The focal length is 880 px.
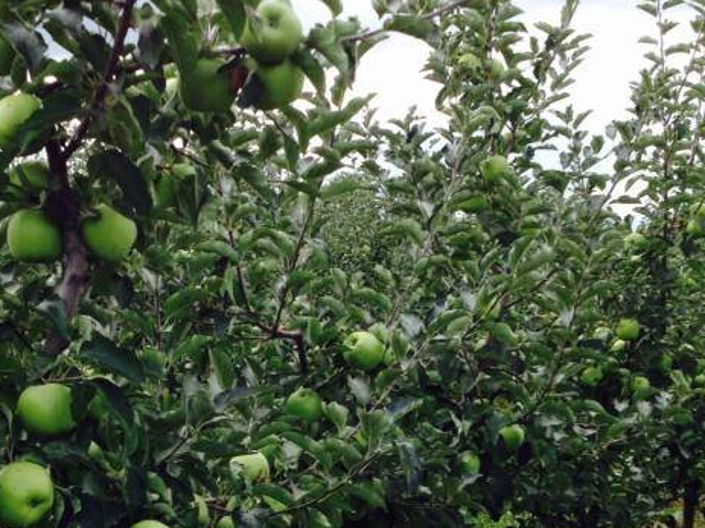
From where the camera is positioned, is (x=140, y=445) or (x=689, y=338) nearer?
(x=140, y=445)

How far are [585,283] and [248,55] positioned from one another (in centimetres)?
243

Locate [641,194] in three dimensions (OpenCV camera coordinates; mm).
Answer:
(1292, -305, 4210)

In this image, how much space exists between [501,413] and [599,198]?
117 cm

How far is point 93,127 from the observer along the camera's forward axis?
1.40m

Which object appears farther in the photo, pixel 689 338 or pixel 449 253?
pixel 689 338

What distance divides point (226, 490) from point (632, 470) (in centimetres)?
301

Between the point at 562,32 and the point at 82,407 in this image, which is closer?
the point at 82,407

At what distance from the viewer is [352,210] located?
8.59 meters

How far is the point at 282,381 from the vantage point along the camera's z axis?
280cm

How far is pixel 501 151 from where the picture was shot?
13.3 ft

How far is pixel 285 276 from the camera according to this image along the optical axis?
2.79 m

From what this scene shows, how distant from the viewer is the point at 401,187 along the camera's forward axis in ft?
11.3

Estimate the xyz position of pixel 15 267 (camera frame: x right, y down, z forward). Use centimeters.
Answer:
(-69, 0, 174)

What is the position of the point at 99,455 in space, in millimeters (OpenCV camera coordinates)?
(-477, 362, 1595)

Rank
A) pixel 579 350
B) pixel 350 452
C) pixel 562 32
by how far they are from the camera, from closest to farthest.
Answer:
pixel 350 452 → pixel 579 350 → pixel 562 32

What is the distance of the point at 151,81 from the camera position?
156cm

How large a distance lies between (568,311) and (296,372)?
116 centimetres

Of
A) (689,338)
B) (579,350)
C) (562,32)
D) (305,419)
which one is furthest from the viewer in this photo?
(689,338)

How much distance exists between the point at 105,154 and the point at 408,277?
1782 mm

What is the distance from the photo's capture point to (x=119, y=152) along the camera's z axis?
1452mm

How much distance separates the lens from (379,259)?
8.32 meters

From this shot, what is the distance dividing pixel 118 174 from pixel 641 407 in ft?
10.6
